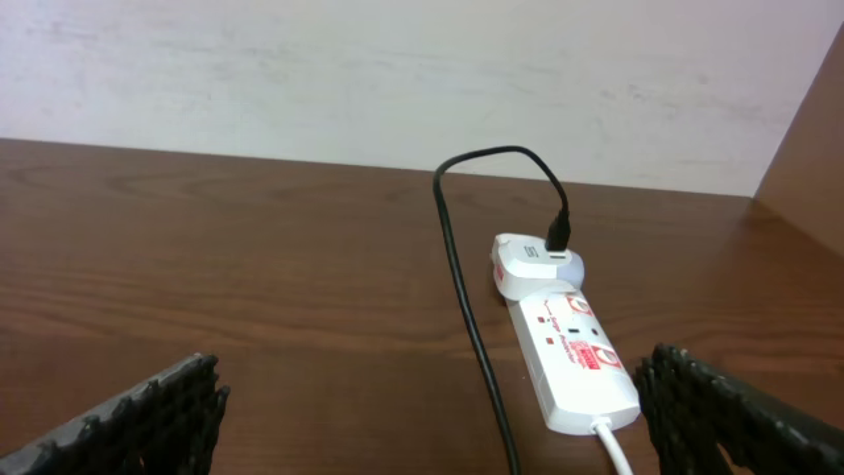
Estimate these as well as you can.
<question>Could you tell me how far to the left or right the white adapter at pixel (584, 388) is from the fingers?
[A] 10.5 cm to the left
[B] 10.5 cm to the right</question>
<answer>B</answer>
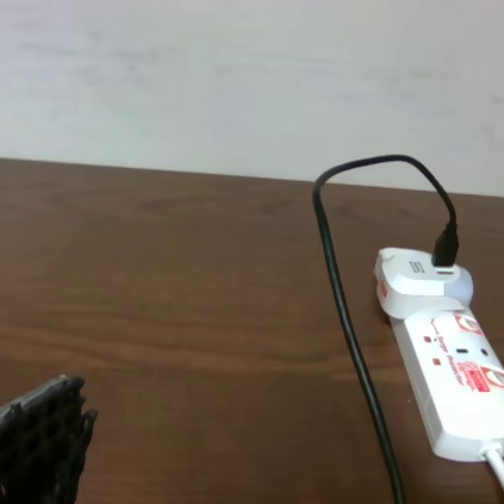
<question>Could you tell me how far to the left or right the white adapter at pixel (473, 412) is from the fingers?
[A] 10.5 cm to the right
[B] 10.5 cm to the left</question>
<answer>A</answer>
